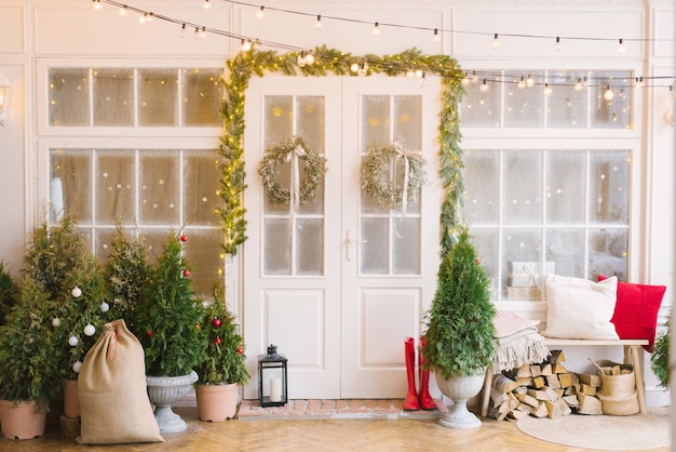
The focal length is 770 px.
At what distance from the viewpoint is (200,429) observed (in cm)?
514

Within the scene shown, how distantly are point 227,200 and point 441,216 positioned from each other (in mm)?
1589

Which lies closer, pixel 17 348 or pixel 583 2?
pixel 17 348

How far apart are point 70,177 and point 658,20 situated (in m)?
4.51

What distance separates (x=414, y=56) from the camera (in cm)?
565

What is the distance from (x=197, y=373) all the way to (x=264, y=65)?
2.27 m

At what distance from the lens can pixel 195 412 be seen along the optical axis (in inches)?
219

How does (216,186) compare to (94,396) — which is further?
(216,186)

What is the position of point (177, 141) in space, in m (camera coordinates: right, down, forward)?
(-1.19, -0.63, 5.69)

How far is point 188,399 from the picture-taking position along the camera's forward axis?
5.70 metres

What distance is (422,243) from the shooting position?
574 centimetres

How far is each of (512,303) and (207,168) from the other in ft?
8.19

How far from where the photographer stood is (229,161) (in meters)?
5.63

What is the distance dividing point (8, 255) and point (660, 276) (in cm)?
484

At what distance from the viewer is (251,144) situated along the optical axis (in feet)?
18.6

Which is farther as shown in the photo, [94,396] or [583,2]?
[583,2]

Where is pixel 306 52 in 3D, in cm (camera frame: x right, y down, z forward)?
(-23, -127, 562)

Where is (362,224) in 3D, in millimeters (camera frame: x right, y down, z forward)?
(183, -12, 5758)

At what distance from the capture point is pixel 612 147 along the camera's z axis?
227 inches

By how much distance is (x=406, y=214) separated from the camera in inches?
226

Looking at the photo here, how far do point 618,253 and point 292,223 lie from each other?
2.47 m
